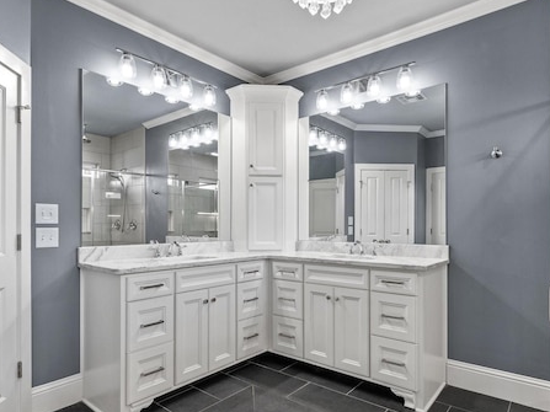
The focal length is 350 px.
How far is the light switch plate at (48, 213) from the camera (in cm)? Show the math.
Edge pixels: (34, 213), (58, 213)
Actual size ≈ 14.8 cm
Apparent size = 58 - 34 = 24 px
Distance from the camera = focal length * actual size / apparent size = 350 * 14.8 / 24 = 215.8 cm
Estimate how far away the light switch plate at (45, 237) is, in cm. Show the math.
Edge pixels: (35, 238), (59, 238)
Actual size ≈ 14.9 cm
Apparent size = 59 - 35 = 24 px
Distance from the camera = focal length * actual size / apparent size = 350 * 14.9 / 24 = 217.3 cm
